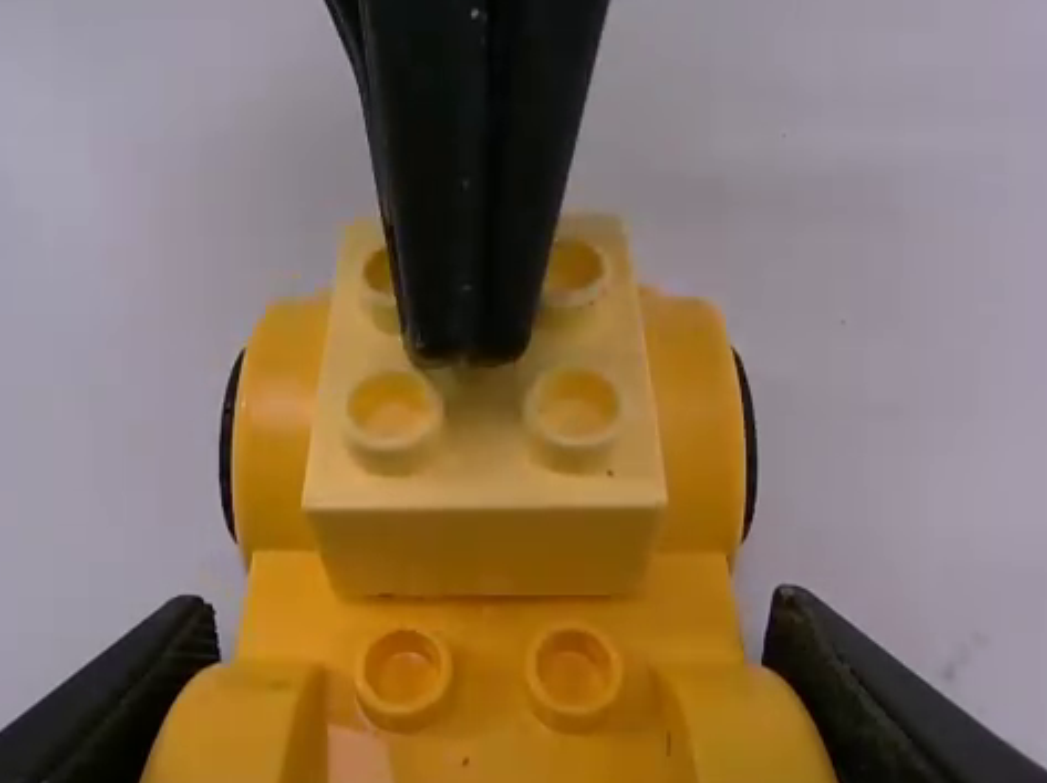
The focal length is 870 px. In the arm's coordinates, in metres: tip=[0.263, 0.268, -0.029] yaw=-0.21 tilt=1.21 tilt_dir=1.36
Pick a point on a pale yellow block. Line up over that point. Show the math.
Pale yellow block: pixel (483, 543)
Spot straight below the gripper: (487, 642)
Gap right in the image ≈ -0.001 m
Gap up in the image ≈ -0.001 m
Image right, in the arm's axes = (cos(yaw), sin(yaw)) = (cos(-0.21), sin(-0.21)) = (0.978, -0.208)
Image up, in the arm's axes = (-sin(yaw), cos(yaw)) = (0.208, 0.978)
Move = gap right × image right + gap up × image up = -0.001 × (0.978, -0.208) + (-0.001) × (0.208, 0.978) = (-0.001, -0.001) m
Target = tip + move = (0.263, 0.268) + (-0.001, -0.001) = (0.262, 0.267) m
Distance to move = √((-0.001)² + (-0.001)²) = 0.001 m
Lined up to begin with (within 0.02 m)? 0.001 < 0.02, so yes
